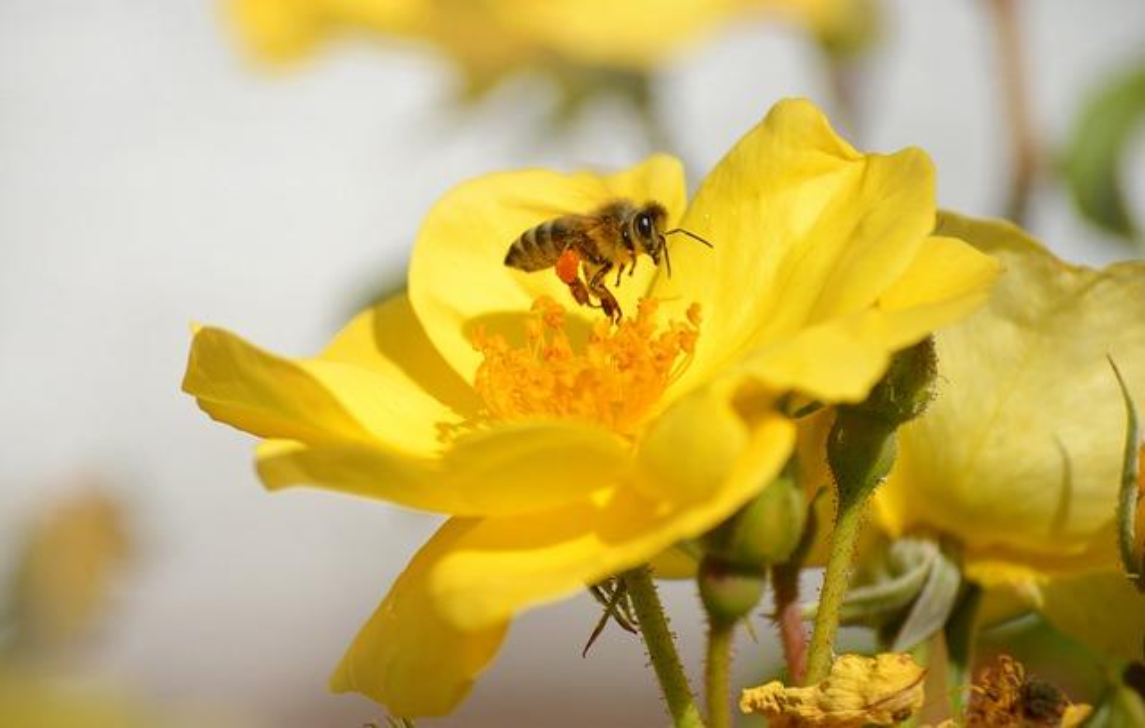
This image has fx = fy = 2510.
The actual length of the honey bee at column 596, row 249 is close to 0.6 in.
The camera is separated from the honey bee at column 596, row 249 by 7.0 in.
